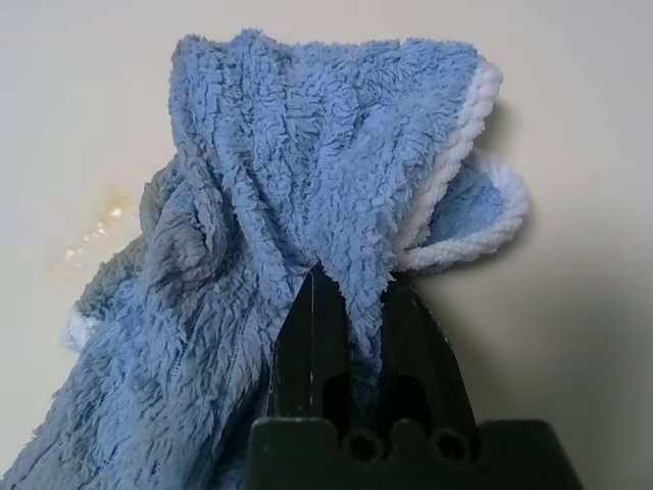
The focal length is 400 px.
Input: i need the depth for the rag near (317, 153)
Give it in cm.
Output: Roughly 12.0 centimeters
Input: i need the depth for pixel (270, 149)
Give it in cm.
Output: Roughly 12.0 centimeters
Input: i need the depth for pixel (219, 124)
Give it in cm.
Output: Roughly 11.9 centimeters
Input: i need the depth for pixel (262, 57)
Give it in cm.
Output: Roughly 12.1 centimeters
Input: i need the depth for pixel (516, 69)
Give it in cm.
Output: Roughly 14.3 centimeters
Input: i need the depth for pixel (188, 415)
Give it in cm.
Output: Roughly 9.5 centimeters
